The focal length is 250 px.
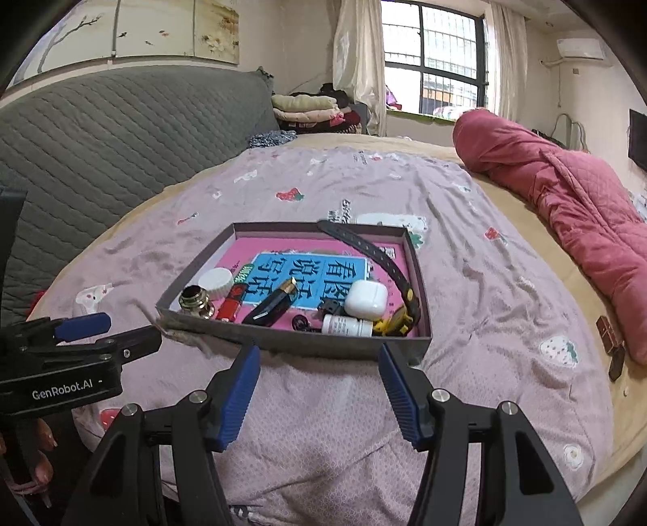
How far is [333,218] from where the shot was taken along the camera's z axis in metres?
0.486

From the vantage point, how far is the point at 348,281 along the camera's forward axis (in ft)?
1.044

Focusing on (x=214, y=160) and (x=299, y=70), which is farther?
(x=299, y=70)

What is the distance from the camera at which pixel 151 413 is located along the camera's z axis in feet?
0.209

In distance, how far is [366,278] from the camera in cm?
32.1

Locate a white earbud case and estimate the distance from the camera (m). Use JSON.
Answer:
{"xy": [366, 298], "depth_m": 0.255}

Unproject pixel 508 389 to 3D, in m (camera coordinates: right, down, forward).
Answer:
(0.186, 0.106, 0.178)

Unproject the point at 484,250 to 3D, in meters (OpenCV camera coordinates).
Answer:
(0.296, -0.060, 0.377)

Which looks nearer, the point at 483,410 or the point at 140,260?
the point at 483,410

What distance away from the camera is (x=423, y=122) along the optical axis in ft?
7.354

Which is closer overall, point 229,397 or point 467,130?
point 229,397

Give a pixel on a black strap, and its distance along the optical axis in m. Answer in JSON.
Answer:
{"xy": [397, 319], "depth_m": 0.218}

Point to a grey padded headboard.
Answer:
[100,132]

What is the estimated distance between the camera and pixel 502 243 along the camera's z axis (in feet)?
1.255

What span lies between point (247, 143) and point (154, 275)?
1.238 m

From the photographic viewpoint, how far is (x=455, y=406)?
67 mm

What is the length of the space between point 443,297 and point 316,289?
0.165 meters

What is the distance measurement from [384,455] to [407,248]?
0.282m

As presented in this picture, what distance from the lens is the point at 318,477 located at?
144 mm

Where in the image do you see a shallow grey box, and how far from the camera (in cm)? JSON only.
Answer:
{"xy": [307, 338], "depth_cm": 21.8}

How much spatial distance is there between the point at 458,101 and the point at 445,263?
3693mm
